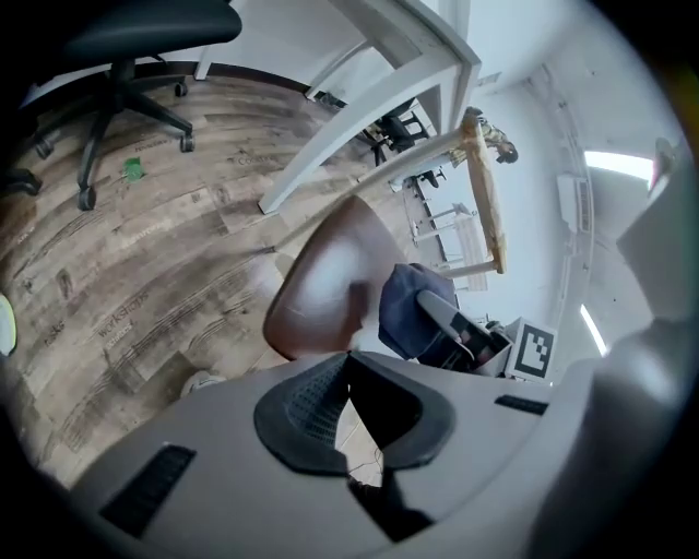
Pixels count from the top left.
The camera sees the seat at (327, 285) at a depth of 21.3 cm.
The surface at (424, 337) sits 20.3 cm from the camera.
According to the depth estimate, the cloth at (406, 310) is 21.6 cm from the camera.
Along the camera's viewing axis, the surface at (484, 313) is 353.8 cm out.
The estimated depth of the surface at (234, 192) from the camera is 51.3 cm.
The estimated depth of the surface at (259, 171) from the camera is 60.3 cm.
